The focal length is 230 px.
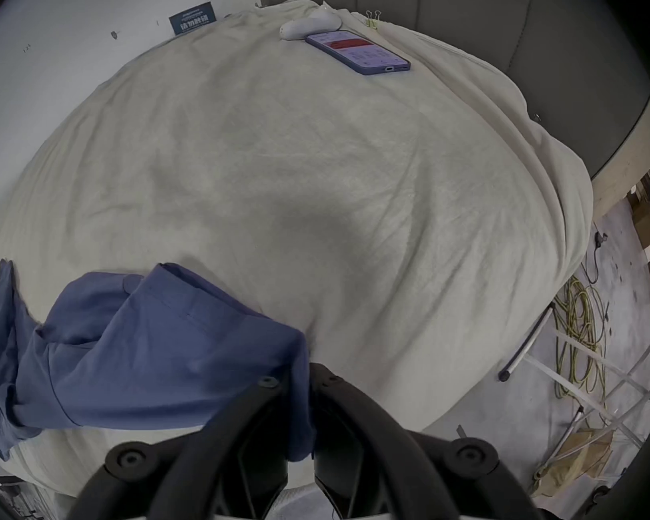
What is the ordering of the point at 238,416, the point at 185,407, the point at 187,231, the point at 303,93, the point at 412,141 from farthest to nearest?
1. the point at 303,93
2. the point at 412,141
3. the point at 187,231
4. the point at 185,407
5. the point at 238,416

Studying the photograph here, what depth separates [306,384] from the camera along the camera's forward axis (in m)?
0.09

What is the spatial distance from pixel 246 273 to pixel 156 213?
0.10 metres

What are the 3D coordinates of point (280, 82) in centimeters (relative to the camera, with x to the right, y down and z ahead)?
(-4.3, -19.1, 19.3)

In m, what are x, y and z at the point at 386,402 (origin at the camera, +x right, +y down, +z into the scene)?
(0.035, 0.076, 0.105)

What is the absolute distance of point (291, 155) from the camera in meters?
0.16

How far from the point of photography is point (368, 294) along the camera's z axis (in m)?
0.12

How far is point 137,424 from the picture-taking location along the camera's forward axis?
0.09 m

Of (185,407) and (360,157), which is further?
(360,157)

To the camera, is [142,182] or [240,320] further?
[142,182]

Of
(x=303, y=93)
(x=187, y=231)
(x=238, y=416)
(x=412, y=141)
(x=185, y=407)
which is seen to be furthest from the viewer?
(x=303, y=93)

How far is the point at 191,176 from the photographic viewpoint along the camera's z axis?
151 millimetres

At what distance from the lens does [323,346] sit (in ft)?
0.37

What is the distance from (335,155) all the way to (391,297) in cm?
10.5

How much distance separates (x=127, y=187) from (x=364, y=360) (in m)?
0.24

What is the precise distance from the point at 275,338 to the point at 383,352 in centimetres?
5.8

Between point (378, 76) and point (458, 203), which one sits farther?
point (378, 76)

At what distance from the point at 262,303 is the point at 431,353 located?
99 mm

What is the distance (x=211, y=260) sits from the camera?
0.422ft

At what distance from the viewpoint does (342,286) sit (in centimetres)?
12.4

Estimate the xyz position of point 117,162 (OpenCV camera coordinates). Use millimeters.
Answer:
(-227, -113, 165)

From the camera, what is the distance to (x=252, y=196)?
0.14 metres

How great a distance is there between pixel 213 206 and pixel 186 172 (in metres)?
0.05
